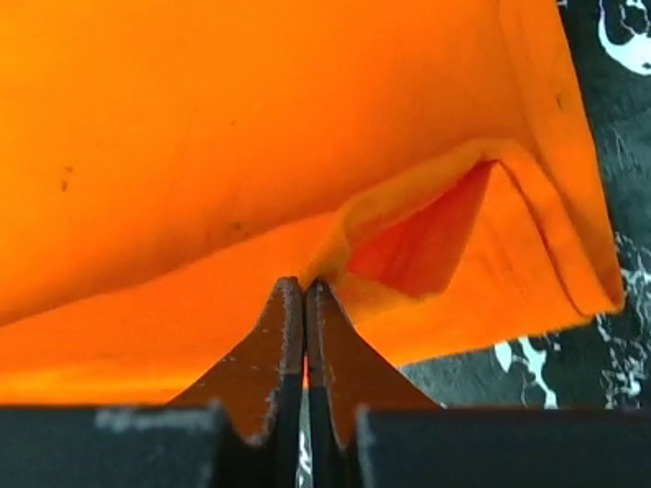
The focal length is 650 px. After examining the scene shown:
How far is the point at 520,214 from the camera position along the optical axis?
238 millimetres

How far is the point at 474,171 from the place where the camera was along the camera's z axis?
0.235 meters

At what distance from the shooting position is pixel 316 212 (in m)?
0.269

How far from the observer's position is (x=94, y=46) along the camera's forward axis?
275 millimetres

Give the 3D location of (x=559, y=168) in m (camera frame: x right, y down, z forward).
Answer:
(0.086, -0.028, 0.237)

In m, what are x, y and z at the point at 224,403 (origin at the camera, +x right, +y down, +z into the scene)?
(-0.013, 0.020, 0.080)

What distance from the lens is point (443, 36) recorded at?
23.8 centimetres

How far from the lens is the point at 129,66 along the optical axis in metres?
0.274

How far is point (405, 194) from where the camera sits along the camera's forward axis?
218 mm

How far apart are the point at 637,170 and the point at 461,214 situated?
0.070 meters

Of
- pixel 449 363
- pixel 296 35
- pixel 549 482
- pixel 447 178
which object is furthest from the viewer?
pixel 449 363

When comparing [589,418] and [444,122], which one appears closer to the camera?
[589,418]

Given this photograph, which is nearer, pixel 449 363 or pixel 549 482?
pixel 549 482

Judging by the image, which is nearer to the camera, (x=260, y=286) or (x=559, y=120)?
(x=559, y=120)

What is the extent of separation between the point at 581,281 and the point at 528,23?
9.7 cm

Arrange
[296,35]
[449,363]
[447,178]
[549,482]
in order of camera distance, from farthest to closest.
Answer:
[449,363] → [296,35] → [447,178] → [549,482]

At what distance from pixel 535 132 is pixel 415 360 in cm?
11.0

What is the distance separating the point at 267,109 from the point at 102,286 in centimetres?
12.2

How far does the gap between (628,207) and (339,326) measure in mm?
168

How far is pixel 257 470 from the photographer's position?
47mm

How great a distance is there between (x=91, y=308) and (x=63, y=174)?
6.4cm

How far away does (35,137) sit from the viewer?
295 millimetres

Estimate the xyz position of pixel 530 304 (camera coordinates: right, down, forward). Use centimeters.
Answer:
(7.8, 2.3, 24.9)
